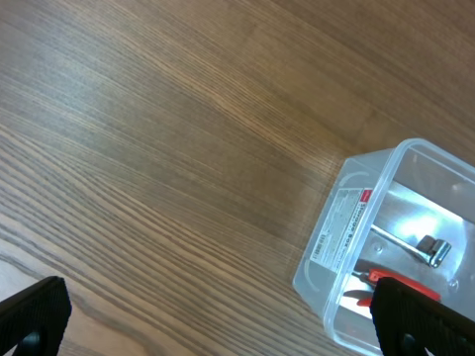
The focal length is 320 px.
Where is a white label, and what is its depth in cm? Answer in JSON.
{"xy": [348, 206], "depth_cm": 30.0}
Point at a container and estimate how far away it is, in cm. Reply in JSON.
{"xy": [408, 191], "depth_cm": 37.6}
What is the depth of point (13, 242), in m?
0.30
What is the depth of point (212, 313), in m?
0.34
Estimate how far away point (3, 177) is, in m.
0.30
